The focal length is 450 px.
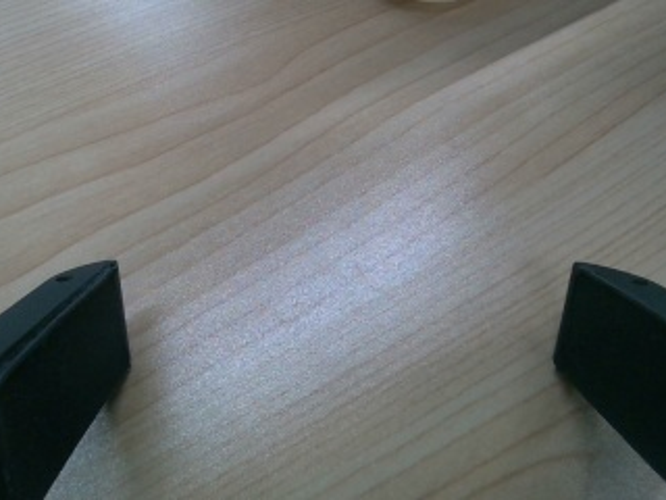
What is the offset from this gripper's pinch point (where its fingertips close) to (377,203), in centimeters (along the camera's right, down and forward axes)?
(1.0, -1.9, 0.2)

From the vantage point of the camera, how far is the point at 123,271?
4.10 inches

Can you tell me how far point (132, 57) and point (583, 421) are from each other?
0.152 metres

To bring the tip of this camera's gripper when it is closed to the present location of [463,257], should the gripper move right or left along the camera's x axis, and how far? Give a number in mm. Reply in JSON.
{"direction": "right", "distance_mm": 29}

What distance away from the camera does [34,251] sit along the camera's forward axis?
0.105 m

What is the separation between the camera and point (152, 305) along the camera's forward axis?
0.332ft

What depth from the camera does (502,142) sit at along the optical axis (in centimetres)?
12.7

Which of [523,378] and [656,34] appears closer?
[523,378]

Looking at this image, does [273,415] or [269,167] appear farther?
[269,167]

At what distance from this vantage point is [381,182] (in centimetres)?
11.9

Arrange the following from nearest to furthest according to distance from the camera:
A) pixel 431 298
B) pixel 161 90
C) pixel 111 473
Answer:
1. pixel 111 473
2. pixel 431 298
3. pixel 161 90

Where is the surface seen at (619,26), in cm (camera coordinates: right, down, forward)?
(9.1, -7.2, 15.0)

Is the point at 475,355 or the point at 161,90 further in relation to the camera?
the point at 161,90

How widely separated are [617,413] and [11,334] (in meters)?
0.093

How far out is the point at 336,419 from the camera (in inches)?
3.67

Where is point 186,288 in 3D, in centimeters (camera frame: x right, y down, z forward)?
(-3.4, 0.9, 10.3)

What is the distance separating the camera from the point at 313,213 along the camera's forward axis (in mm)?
114

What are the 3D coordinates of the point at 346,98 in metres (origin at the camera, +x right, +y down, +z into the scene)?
(0.004, -0.044, 0.131)

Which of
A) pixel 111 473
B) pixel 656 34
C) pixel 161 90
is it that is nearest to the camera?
pixel 111 473

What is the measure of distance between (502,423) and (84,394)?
0.261 feet

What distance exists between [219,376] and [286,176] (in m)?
0.053

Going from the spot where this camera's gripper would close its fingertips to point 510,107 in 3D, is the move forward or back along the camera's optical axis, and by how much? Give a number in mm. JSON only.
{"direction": "forward", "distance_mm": 19}

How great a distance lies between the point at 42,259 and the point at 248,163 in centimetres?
5.6

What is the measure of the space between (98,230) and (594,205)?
0.125 metres

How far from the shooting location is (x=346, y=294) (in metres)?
0.105

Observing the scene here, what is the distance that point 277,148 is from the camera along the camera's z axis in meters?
0.122

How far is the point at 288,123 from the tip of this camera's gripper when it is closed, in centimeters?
4.7
